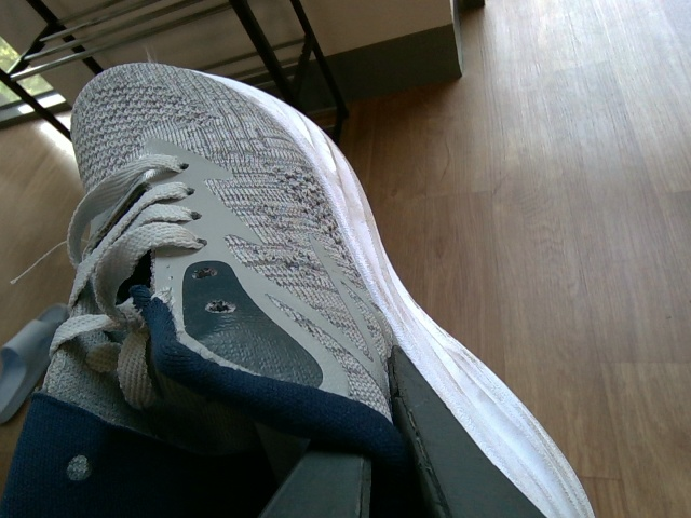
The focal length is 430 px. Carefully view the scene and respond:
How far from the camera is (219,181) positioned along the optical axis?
0.400ft

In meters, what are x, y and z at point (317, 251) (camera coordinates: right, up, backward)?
(-0.007, 0.003, -0.108)

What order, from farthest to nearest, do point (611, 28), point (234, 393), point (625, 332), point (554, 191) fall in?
point (611, 28)
point (554, 191)
point (625, 332)
point (234, 393)

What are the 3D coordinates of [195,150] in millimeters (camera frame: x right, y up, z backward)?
(-47, 36, -136)

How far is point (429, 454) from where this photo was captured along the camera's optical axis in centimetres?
6.4

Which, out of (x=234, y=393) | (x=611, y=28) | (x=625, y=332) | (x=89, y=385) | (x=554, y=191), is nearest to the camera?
(x=234, y=393)

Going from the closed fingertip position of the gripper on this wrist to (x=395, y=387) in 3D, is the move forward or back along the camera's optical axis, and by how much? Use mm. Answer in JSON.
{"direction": "back", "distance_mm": 24}

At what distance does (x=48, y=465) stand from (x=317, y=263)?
0.077 metres

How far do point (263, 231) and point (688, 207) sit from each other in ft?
2.341

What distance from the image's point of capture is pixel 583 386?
1.750ft

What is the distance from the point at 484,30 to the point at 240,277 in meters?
1.129

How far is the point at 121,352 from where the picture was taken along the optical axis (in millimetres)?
98

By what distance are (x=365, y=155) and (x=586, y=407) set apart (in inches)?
23.21

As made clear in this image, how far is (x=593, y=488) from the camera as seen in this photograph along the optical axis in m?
0.482

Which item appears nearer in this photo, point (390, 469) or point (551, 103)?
point (390, 469)

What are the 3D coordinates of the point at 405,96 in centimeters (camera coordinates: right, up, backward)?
(13.2, 37.1, -94.9)

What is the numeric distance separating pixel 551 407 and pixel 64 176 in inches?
59.08

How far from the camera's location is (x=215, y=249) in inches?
3.75

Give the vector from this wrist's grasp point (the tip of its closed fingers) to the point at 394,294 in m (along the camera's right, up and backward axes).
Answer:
(0.007, 0.013, -0.033)

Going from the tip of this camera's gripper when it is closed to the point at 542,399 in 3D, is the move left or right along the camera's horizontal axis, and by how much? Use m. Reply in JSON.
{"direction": "right", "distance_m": 0.241}

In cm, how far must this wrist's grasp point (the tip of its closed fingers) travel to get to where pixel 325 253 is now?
3.0

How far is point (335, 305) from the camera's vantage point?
90 millimetres

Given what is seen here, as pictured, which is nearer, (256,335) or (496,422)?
(256,335)

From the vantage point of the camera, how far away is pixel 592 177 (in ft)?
2.214

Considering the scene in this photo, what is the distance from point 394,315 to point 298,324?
0.048 metres

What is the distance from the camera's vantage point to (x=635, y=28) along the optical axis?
0.826 m

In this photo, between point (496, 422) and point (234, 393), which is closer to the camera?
point (234, 393)
